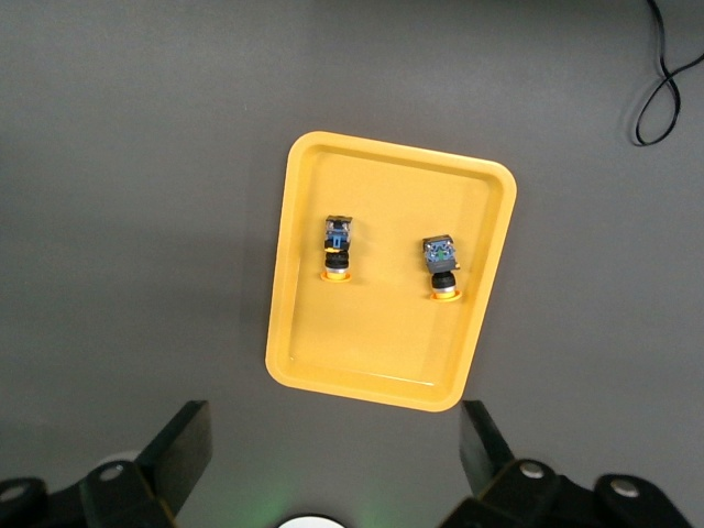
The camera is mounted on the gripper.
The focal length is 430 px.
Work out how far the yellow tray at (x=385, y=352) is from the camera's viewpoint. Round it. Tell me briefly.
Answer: The estimated depth of the yellow tray at (x=385, y=352) from the camera is 58 cm.
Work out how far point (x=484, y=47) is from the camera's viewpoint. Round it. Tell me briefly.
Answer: The estimated depth of point (x=484, y=47) from the camera is 47 cm.
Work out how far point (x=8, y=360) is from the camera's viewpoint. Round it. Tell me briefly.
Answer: The estimated depth of point (x=8, y=360) from the camera is 62 cm.
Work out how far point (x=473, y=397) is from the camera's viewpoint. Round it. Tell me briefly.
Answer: The estimated depth of point (x=473, y=397) from the camera is 59 cm.
